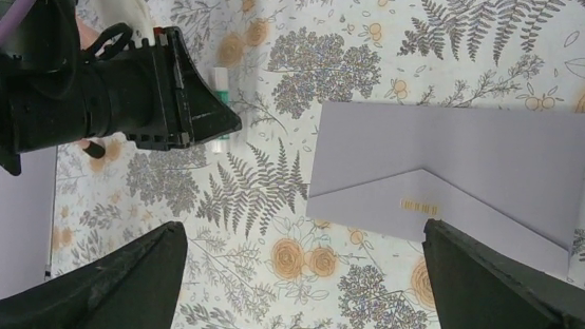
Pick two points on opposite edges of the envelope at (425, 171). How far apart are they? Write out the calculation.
Real span ≈ 21.7 cm
Edge pixels: (314, 154), (579, 196)
Span in pixels = √((579 − 314)² + (196 − 154)²) = 268 px
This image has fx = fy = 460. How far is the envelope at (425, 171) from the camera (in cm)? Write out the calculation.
Distance from the camera = focal length × real span / span in pixels = 460 × 21.7 / 268 = 37.2 cm
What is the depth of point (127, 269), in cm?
10.3
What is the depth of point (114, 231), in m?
0.616
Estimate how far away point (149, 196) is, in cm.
57.5
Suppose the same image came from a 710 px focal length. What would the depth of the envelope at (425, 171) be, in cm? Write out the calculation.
Distance from the camera = focal length × real span / span in pixels = 710 × 21.7 / 268 = 57.5 cm
